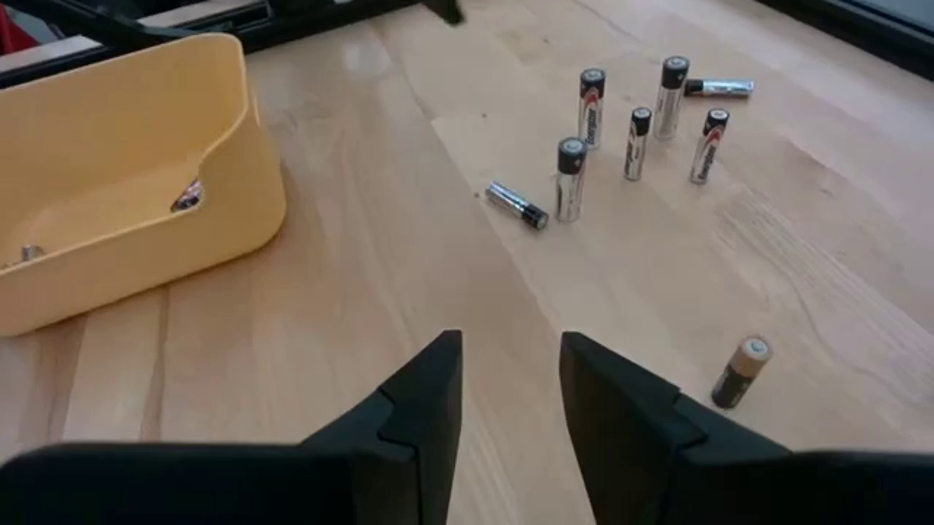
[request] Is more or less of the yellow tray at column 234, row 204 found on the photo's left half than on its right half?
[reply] more
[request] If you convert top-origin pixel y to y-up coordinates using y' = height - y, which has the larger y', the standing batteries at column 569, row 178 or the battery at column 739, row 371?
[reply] the standing batteries
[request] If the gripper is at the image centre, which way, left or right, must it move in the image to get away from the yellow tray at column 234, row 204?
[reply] right
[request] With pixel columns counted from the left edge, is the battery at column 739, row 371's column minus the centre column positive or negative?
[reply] positive
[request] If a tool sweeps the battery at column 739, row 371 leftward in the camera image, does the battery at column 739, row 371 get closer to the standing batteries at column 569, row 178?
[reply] yes
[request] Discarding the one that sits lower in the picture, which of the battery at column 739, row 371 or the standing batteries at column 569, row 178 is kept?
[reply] the standing batteries
